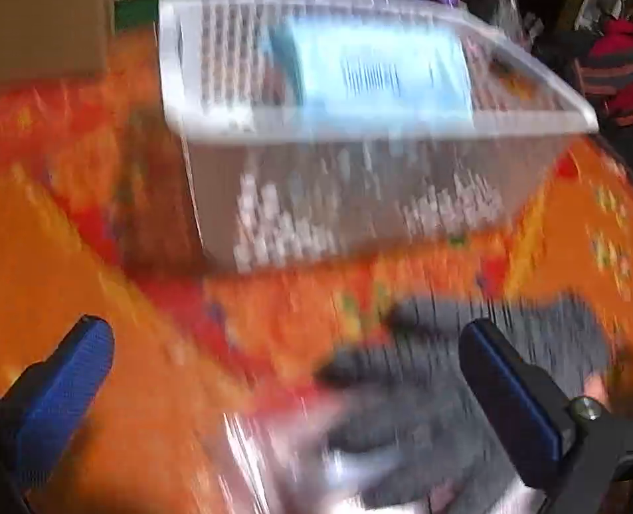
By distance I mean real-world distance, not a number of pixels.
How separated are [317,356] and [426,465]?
9.3 centimetres

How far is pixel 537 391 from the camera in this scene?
77 mm

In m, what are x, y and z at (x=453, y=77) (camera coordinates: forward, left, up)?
(0.259, -0.101, 0.124)

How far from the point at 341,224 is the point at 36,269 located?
0.21 meters

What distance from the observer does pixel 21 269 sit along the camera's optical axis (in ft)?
0.75

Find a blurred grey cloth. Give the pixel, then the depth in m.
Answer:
(437,418), 0.195 m

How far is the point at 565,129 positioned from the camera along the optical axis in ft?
0.74

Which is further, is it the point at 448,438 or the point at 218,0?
the point at 218,0

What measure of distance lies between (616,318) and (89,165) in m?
0.48

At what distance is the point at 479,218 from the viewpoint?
301 millimetres

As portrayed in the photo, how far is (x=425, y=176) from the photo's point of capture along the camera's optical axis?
0.22m

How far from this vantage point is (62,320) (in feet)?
0.71

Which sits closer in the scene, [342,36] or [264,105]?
[342,36]

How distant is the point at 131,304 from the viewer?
0.23m

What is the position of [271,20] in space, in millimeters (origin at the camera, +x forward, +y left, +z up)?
(308, 36, 203)

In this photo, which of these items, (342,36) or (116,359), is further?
(342,36)

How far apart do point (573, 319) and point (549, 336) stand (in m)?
0.02

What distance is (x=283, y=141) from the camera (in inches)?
6.78

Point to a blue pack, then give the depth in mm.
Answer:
[382,76], 247 mm
